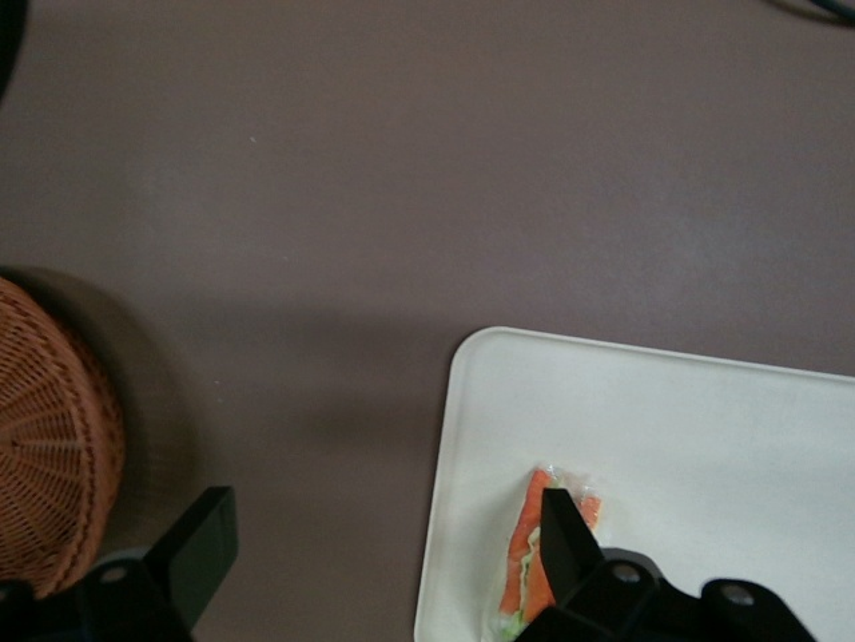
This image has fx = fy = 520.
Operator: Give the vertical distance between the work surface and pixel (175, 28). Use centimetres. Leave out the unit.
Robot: 0.0
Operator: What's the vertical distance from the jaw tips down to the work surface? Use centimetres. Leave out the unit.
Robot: 21.2
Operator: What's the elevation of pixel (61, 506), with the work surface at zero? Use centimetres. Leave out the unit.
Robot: 1.6
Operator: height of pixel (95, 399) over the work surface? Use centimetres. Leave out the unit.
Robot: 5.5
